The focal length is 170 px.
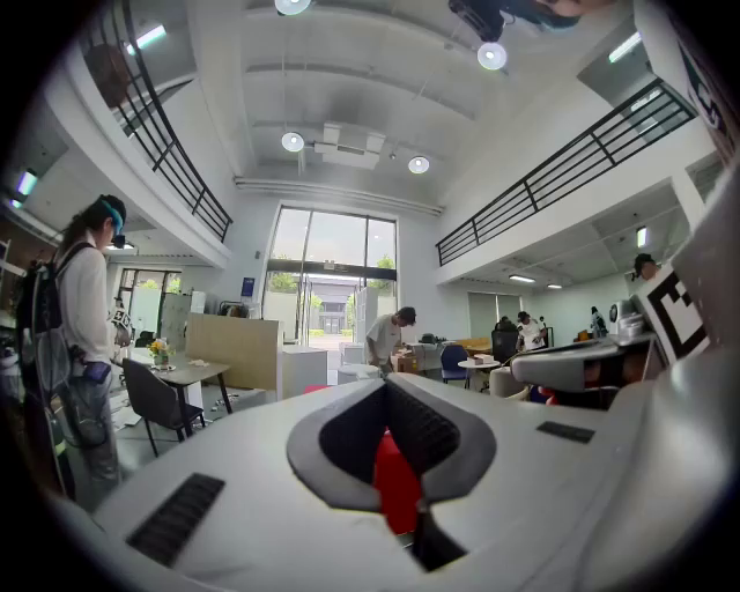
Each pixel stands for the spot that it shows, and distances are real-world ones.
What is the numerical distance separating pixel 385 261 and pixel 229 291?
12.068 feet

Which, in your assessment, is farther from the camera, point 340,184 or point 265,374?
point 340,184

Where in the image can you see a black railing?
(555, 175)

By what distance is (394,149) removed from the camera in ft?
11.42

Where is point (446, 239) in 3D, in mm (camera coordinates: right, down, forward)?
(1767, -1341, 4325)

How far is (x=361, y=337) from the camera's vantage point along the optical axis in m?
3.22

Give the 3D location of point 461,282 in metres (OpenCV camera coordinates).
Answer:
(2.352, -0.231, 4.714)

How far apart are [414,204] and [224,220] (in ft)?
15.07

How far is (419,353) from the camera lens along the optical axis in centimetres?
350.8

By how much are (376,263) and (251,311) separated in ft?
10.01

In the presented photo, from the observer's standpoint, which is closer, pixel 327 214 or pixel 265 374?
pixel 265 374

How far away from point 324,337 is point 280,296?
53.10 inches

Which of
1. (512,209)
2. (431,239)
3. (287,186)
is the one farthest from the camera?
(431,239)

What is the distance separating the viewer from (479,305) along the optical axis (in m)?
4.73

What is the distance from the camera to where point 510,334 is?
2.23m

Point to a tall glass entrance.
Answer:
(330, 272)

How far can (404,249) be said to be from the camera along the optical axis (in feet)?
14.53

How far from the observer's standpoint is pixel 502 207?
274.0 centimetres

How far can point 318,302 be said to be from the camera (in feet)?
13.02
